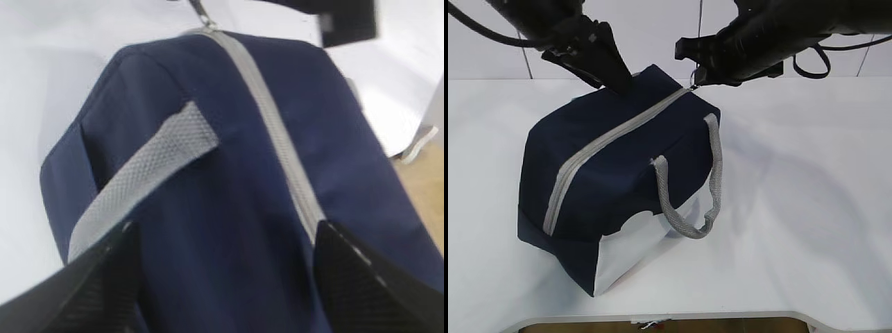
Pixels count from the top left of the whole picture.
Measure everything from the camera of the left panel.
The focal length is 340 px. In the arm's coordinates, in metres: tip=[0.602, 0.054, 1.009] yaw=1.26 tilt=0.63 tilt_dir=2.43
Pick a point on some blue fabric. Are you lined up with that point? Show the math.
Blue fabric: pixel (228, 208)
Spot straight below the gripper: (229, 255)
Gap right in the image ~ -0.003 m
Gap up in the image ~ 0.016 m
Image right, in the arm's axes = (cos(yaw), sin(yaw)) = (cos(1.26), sin(1.26)) = (0.306, 0.952)
Image up, in the arm's axes = (-sin(yaw), cos(yaw)) = (-0.952, 0.306)
Move = gap right * image right + gap up * image up = -0.003 * (0.306, 0.952) + 0.016 * (-0.952, 0.306) = (-0.016, 0.002) m
Target = tip + move = (0.602, 0.054) + (-0.016, 0.002) = (0.586, 0.056) m
Length of the move = sqrt((-0.016)**2 + 0.002**2) = 0.016 m
Lined up (within 0.02 m)? 0.016 < 0.02, so yes
